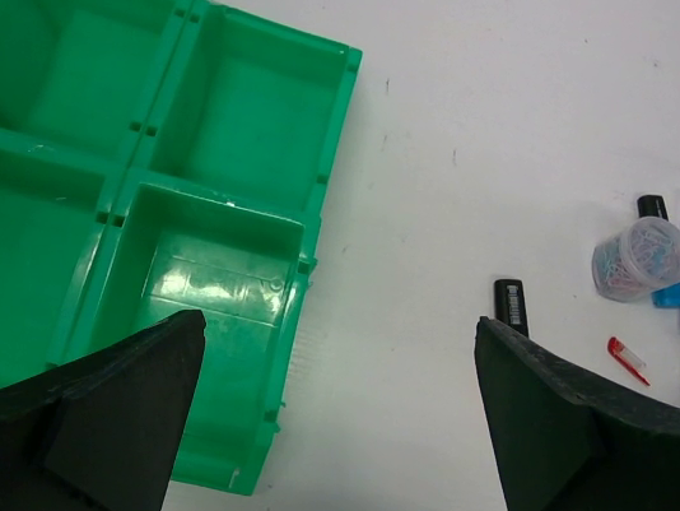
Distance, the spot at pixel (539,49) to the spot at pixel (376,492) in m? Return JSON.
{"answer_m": 0.433}

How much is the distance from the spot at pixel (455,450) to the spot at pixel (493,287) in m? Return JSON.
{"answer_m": 0.135}

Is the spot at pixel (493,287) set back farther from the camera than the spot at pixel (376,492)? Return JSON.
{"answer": true}

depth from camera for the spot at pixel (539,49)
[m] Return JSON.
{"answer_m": 0.489}

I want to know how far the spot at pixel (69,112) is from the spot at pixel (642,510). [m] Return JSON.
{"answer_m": 0.433}

